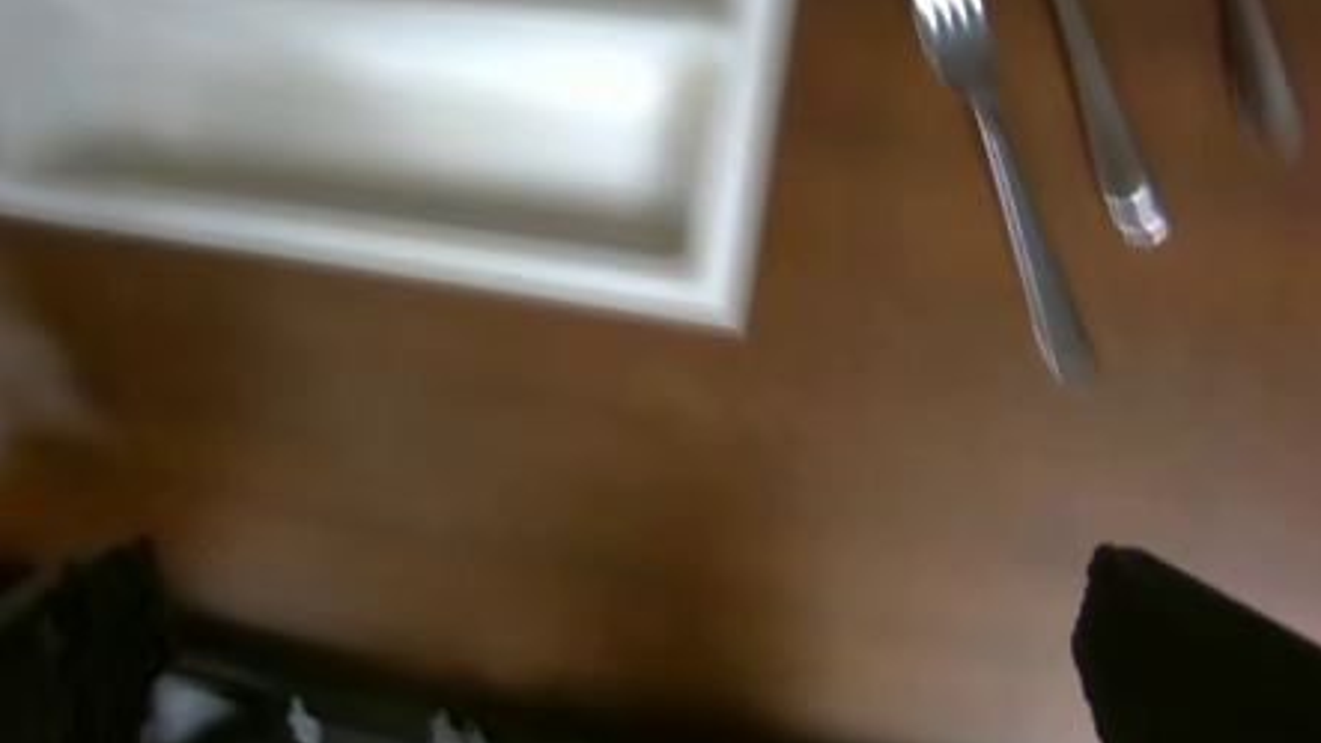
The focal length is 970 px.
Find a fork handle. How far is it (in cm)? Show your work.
Location: (1045, 284)
Edges: (970, 103), (1079, 381)
Size in pixels = √((1079 - 970)² + (381 - 103)²) = 299 px
True size ≈ 12.1 cm
Distance = focal length × true size / size in pixels = 970 × 12.1 / 299 = 39.3 cm
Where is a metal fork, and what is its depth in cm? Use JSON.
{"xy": [952, 22], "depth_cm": 40.6}
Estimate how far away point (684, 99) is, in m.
0.424
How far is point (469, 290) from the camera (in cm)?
43.8
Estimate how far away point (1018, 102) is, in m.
0.400
